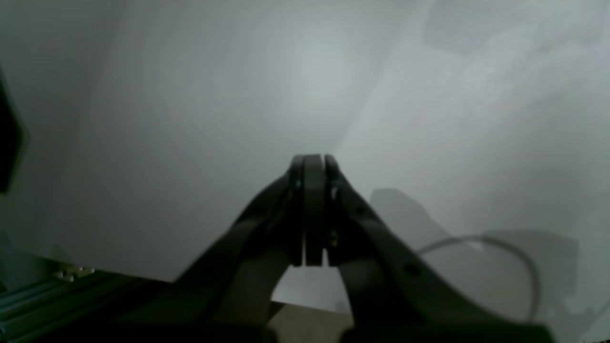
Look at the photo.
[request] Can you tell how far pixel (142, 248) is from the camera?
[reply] ~11.4 in
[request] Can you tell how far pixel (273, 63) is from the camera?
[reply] ~8.7 in
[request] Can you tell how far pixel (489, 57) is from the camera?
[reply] ~6.3 in
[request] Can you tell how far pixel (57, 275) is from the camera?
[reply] ~13.3 in
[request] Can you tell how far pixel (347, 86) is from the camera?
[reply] ~7.8 in
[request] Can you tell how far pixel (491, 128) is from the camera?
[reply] ~6.5 in
